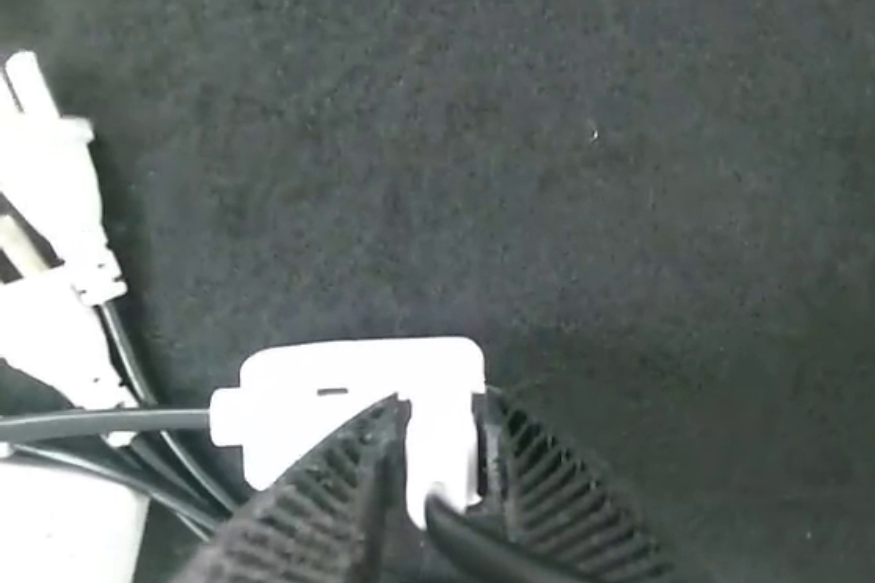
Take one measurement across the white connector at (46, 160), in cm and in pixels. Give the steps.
True size: about 5.1 cm
Edge pixels: (23, 53), (73, 286)
Size in the image = sqrt((73 - 23)^2 + (286 - 53)^2) = 238 px
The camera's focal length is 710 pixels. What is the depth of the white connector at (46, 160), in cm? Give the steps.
Distance from the camera = focal length * true size / size in the image = 710 * 5.1 / 238 = 15.2 cm
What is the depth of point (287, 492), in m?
0.103
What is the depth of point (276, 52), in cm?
16.3
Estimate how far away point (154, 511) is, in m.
0.159
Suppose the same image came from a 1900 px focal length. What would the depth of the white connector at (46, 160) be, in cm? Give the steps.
Distance from the camera = focal length * true size / size in the image = 1900 * 5.1 / 238 = 40.7 cm
